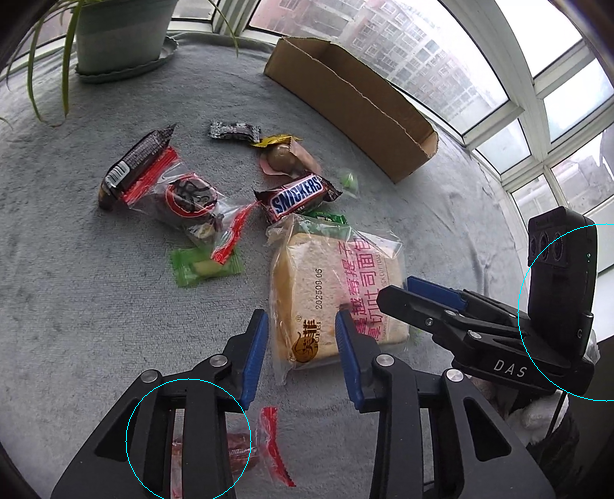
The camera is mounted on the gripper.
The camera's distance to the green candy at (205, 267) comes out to 5.5 in.
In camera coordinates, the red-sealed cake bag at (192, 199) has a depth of 4.9 in.
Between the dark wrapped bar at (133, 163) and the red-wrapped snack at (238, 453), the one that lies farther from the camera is the dark wrapped bar.
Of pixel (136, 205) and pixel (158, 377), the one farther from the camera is pixel (136, 205).
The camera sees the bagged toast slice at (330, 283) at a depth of 5.4 in.
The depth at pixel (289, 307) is 4.9 in.
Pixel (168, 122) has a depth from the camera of 6.5 in.
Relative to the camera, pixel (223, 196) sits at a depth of 5.8 in.
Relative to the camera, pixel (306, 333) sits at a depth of 4.7 in.
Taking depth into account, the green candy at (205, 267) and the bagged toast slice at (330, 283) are 3.1 in apart.
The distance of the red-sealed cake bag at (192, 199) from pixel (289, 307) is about 3.3 in.
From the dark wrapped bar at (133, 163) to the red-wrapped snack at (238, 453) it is 7.2 in.
